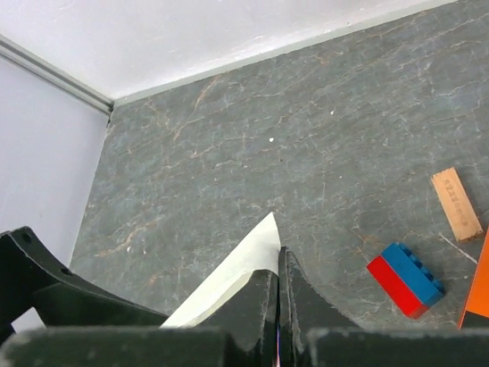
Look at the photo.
gripper aperture needed for the red-and-blue block at pixel x=412, y=287 (inches)? -> Approximately 1.7 inches.
Depth reading at the red-and-blue block at pixel x=412, y=287 (inches)? -> Roughly 14.2 inches from the viewpoint.
What is the real-world size of the red-and-blue block at pixel x=412, y=287 at its longest (inches)? -> Roughly 2.6 inches.
